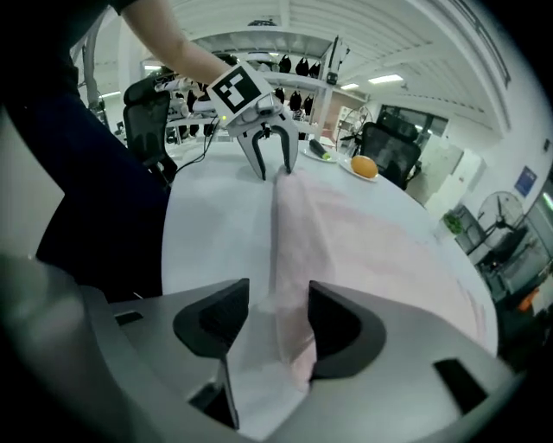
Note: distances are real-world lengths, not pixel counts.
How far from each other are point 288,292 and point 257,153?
22.8 cm

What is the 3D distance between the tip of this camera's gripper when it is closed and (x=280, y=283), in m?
0.029

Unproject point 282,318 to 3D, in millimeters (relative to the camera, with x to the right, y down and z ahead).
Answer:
(4, 93, 105)

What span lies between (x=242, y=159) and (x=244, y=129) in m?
0.152

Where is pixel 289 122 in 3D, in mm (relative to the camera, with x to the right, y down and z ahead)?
(22, -167, 196)

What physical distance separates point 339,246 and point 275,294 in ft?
0.354

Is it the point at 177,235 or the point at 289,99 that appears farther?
the point at 289,99

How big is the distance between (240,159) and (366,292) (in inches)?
15.49

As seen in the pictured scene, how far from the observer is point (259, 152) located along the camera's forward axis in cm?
23.2

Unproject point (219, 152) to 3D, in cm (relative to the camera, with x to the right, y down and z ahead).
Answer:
(-18.3, -21.0, 37.1)

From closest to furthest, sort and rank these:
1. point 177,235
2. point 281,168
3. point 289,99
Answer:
point 177,235, point 281,168, point 289,99

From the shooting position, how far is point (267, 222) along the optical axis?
0.619ft

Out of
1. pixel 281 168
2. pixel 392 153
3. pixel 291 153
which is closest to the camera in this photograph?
pixel 291 153

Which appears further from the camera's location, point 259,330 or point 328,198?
point 328,198

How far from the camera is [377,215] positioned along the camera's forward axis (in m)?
0.241

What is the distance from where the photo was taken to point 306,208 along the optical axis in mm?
206

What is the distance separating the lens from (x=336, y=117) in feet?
13.603

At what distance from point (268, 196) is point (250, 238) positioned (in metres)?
0.095

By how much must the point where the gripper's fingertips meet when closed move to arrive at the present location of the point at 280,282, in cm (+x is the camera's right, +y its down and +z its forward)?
(1.0, 1.4, 2.4)

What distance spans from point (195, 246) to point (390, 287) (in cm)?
26.1

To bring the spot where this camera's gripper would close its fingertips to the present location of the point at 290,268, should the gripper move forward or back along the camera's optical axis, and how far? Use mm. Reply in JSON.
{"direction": "forward", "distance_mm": 34}

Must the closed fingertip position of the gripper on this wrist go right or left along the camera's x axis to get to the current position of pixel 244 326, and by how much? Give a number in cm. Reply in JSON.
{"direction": "left", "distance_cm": 2.2}

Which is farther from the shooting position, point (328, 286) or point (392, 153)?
point (392, 153)

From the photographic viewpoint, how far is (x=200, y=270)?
12.7 centimetres

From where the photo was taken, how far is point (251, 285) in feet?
0.410

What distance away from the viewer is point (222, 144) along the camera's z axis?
42.6 centimetres

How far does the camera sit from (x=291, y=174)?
28.2cm
